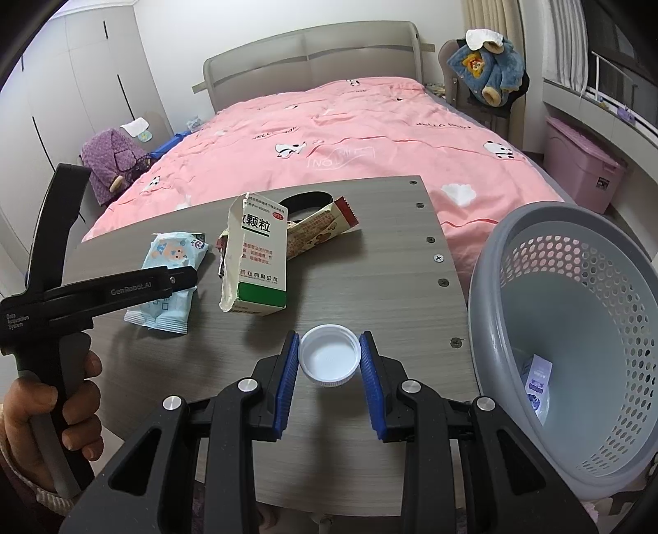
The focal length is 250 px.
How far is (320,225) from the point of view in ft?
0.630

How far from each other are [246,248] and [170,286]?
68 mm

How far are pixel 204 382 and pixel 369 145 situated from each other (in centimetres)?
48.5

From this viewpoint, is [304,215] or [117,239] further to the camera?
[117,239]

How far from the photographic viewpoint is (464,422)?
0.202ft

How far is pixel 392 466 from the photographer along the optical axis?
0.334 feet

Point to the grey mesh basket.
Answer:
(576, 329)

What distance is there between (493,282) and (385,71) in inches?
87.13

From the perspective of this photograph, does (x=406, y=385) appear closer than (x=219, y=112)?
Yes

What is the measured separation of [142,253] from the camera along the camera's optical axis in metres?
0.276

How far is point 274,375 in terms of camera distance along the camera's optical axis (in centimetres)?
8.4

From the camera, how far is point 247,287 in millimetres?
145

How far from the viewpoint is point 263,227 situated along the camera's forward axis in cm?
16.5

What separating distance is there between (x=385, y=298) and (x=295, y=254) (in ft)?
0.270

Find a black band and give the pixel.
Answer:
[306,201]

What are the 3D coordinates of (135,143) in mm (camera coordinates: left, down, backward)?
(1417, -964, -1234)

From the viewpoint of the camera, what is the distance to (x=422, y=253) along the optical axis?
19.3 cm

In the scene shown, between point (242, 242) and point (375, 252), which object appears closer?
point (242, 242)

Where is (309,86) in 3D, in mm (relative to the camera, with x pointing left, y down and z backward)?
(167, -1574, -1667)

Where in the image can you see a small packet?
[537, 378]

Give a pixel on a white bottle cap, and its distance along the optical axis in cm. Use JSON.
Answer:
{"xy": [329, 361], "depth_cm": 11.6}

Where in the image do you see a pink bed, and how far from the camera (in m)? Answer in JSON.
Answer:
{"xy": [350, 135], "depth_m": 0.497}

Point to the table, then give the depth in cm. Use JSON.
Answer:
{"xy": [370, 287], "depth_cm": 18.1}
